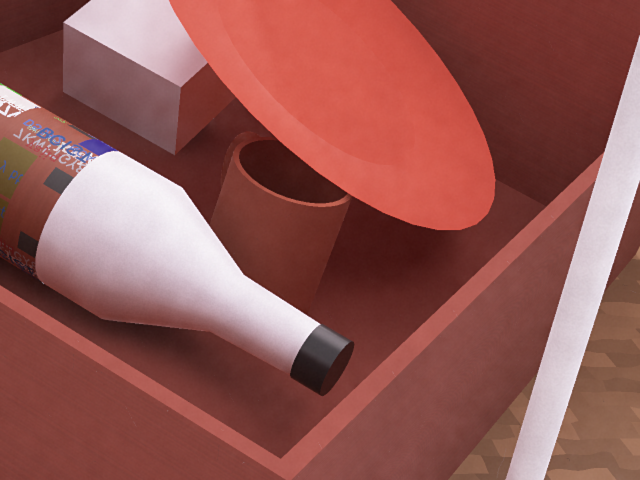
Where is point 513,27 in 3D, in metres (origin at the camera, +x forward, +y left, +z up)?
(1.004, -0.126, 0.139)

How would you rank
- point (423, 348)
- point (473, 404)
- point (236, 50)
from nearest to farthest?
point (423, 348) → point (473, 404) → point (236, 50)

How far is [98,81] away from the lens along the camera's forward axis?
3.055 ft

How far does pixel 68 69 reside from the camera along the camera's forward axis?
0.94 m

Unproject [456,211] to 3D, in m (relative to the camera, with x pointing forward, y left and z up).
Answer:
(0.870, -0.077, 0.016)

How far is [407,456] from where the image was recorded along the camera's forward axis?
610mm

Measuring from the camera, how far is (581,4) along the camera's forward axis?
0.98 meters

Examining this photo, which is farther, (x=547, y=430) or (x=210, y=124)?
(x=210, y=124)

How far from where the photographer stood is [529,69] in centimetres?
100.9

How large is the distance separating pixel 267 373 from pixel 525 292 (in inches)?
6.46

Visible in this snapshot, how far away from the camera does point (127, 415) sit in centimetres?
46.5

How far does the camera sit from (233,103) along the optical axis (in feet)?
3.34

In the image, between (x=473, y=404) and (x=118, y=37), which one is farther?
(x=118, y=37)

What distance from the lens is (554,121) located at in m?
1.01

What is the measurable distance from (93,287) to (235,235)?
90mm

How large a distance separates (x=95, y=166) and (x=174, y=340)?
98 mm

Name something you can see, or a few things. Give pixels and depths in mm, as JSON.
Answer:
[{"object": "block", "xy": [141, 70], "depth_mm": 902}, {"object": "mug", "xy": [274, 222], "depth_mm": 778}]

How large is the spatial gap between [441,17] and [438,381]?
485 mm
